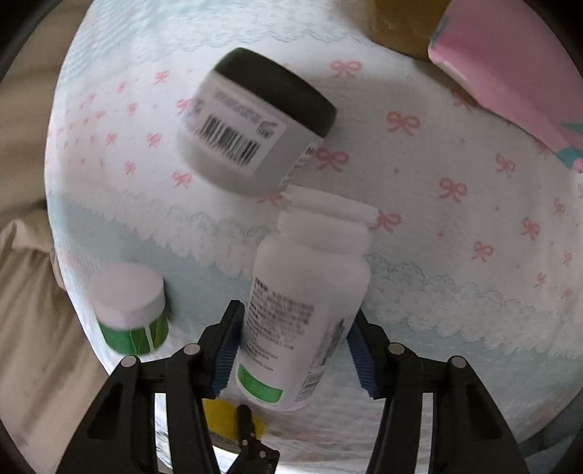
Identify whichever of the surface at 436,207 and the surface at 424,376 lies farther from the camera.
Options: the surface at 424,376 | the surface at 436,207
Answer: the surface at 436,207
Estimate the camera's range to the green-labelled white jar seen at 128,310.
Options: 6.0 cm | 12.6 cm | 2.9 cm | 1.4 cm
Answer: 12.6 cm
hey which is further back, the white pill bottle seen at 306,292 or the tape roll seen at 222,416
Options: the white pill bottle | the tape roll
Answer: the tape roll
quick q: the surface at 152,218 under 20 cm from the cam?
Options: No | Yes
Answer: Yes
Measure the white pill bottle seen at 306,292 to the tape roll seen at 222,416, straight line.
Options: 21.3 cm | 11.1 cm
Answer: 21.3 cm
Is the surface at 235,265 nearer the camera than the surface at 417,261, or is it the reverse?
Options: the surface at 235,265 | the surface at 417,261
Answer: the surface at 417,261
